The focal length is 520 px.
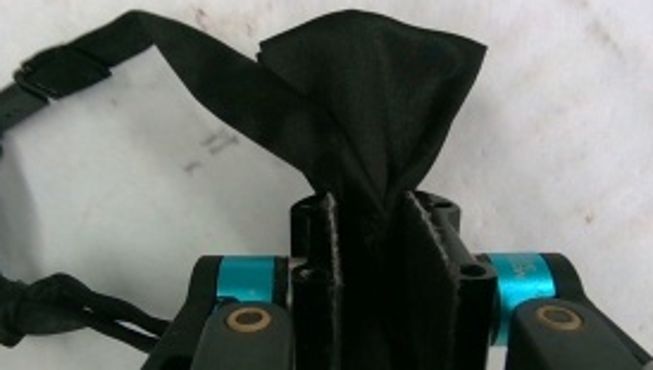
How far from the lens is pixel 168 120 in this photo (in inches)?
5.32

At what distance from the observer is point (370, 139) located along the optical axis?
101mm

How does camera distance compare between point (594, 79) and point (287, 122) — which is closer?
point (287, 122)

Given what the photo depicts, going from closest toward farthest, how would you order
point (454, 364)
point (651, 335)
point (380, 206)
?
point (454, 364) → point (380, 206) → point (651, 335)

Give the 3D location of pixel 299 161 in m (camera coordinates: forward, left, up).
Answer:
(0.107, 0.006, 0.005)

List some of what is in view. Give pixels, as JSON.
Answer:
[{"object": "black bow tie", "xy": [372, 84]}]

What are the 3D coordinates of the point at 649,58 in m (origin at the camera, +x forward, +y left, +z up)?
(0.134, -0.082, 0.032)

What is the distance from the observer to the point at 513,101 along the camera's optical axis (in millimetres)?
133

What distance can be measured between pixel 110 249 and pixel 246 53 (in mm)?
61

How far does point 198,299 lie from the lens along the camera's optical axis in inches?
3.10

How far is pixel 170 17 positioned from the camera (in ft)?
0.458

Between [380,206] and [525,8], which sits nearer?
[380,206]

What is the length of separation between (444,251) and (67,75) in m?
0.109

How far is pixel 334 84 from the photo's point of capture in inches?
4.09

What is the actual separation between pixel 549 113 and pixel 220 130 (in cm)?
8.4

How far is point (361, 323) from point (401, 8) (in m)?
0.084

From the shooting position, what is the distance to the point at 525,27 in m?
0.137

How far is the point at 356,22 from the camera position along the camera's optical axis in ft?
0.337
